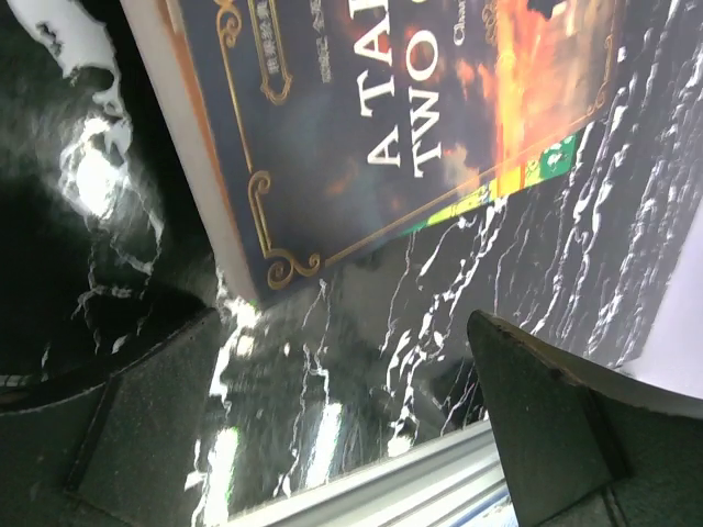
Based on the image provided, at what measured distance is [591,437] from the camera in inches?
2.99

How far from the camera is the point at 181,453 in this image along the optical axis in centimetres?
11.5

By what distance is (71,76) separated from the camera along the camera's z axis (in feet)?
0.349

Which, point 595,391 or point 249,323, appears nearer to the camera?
point 595,391

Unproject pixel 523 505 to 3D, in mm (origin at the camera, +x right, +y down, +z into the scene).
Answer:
(42, 59, 105)

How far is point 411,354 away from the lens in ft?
0.799

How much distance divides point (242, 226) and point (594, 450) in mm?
85

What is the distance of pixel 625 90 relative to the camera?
0.331m

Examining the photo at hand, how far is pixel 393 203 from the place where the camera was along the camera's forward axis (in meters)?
0.134

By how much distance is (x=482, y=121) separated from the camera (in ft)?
0.496

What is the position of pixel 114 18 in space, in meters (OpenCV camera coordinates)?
(-0.061, -0.064, 0.109)

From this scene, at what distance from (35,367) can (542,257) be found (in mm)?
308

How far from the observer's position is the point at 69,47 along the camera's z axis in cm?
10.5

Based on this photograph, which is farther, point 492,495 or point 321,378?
point 492,495

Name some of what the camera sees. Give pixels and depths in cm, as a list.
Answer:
- dark book (363,121): 11.5 cm

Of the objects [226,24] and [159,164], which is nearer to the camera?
[226,24]

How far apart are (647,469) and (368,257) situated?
0.472 feet

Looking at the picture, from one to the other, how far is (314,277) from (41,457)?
73 millimetres
